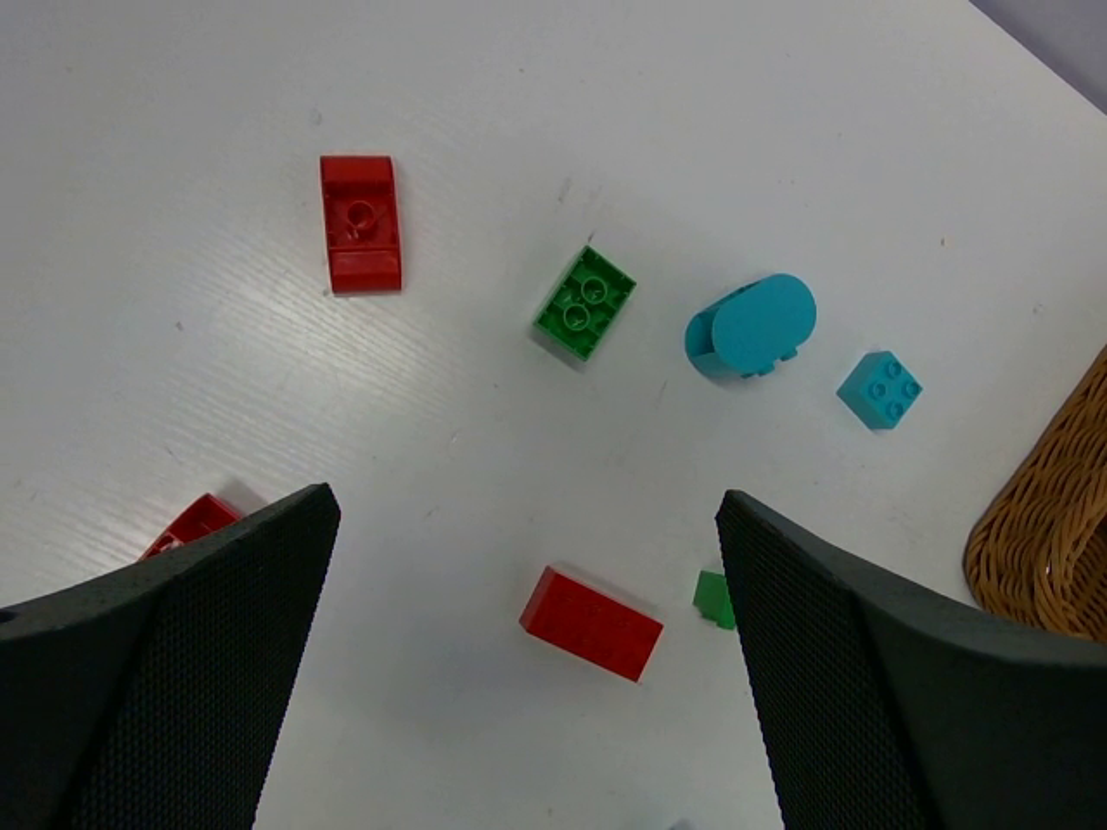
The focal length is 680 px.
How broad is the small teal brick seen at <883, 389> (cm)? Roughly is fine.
4 cm
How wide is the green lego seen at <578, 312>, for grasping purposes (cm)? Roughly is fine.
3 cm
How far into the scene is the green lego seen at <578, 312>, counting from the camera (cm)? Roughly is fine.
33 cm
